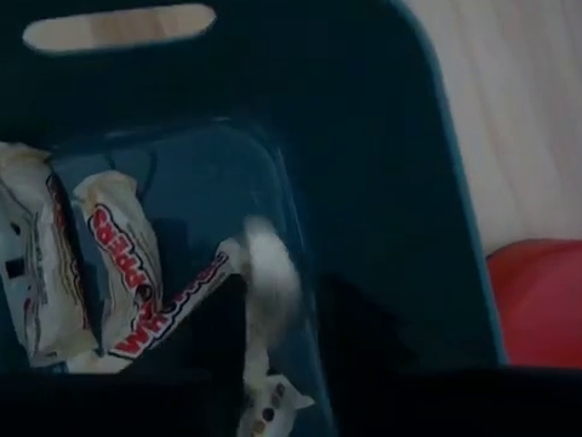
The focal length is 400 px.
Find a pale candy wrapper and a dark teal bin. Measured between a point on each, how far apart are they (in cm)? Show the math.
Pale candy wrapper: pixel (24, 208), depth ≈ 13.0 cm
Dark teal bin: pixel (274, 117), depth ≈ 15.7 cm
Offset in the image plane ≈ 9.3 cm
Depth offset = 15.7 - 13.0 = 2.7 cm
Total distance = √(offset in the image plane² + depth offset²) = √(9.3² + 2.7²) = 9.7 cm
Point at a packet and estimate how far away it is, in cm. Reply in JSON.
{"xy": [113, 213], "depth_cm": 13.5}
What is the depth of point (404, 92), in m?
0.103
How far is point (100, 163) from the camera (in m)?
0.153
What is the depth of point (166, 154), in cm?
15.8
